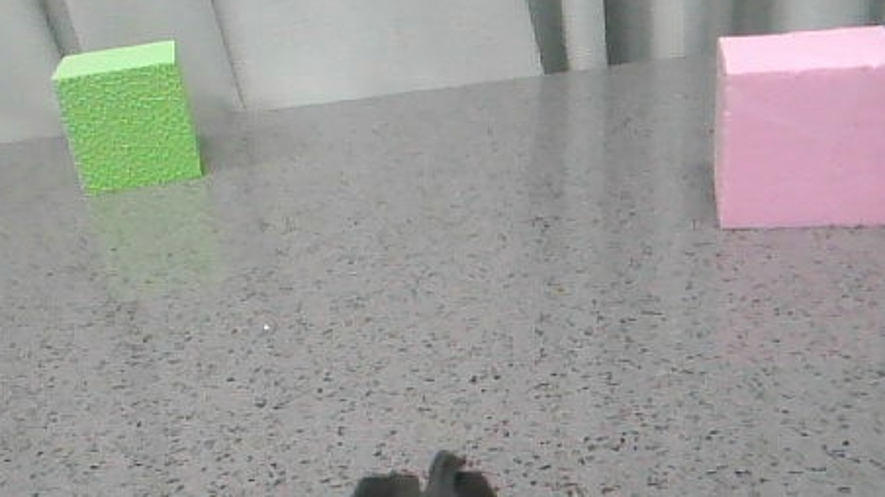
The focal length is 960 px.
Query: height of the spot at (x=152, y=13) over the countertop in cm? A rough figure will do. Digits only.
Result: 7
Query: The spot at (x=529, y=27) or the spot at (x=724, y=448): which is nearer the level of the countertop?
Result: spot at (x=724, y=448)
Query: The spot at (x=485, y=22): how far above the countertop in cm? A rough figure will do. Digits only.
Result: 4
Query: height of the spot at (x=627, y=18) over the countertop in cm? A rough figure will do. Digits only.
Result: 2
